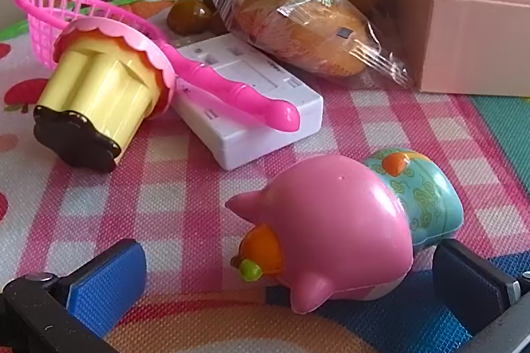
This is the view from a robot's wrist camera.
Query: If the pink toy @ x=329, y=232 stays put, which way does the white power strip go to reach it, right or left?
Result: Right.
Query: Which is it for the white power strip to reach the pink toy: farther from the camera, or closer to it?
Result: Closer.
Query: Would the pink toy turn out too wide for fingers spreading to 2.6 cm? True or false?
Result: True.
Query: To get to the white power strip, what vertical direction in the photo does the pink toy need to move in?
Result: Up.
